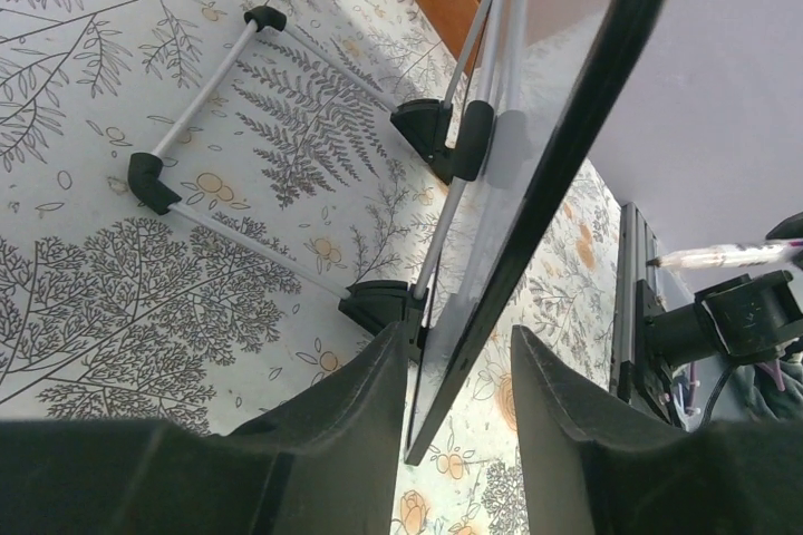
Operator: How far away from the fingertips is the marker? A rough figure will do.
Robot: Looks like 12cm.
